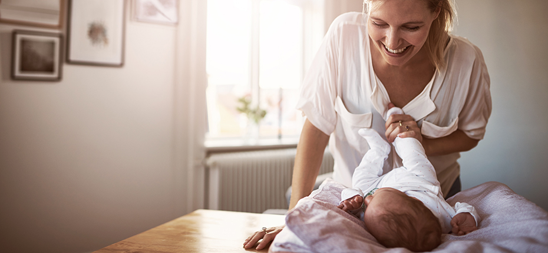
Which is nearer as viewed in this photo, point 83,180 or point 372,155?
point 372,155

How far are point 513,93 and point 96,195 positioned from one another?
2.74 metres

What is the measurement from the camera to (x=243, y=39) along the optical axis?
3445mm

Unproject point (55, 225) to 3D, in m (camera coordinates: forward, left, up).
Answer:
(2.42, 1.59, -0.72)

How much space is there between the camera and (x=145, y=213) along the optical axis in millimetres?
2811

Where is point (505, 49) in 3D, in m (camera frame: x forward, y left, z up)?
(1.46, -1.01, 0.34)

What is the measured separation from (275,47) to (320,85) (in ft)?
8.21

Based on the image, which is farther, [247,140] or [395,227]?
[247,140]

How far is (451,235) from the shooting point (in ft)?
2.83

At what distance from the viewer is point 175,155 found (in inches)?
114

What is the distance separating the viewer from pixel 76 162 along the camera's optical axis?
248 cm

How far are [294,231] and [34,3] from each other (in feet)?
8.31

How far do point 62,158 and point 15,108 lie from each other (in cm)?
45

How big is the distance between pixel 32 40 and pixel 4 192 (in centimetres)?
104

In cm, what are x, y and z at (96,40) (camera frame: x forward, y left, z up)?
(253, 134, 65)

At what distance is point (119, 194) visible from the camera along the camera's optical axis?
2670 millimetres

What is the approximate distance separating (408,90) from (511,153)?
718 millimetres

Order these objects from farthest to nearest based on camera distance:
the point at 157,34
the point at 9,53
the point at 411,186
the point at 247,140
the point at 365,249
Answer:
the point at 247,140 > the point at 157,34 > the point at 9,53 > the point at 411,186 > the point at 365,249

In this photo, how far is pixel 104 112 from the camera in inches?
101

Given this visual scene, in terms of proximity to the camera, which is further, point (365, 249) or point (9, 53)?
point (9, 53)

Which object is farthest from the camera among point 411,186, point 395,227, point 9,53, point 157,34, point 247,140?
point 247,140

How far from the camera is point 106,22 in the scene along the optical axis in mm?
2561

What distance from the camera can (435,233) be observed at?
833 mm
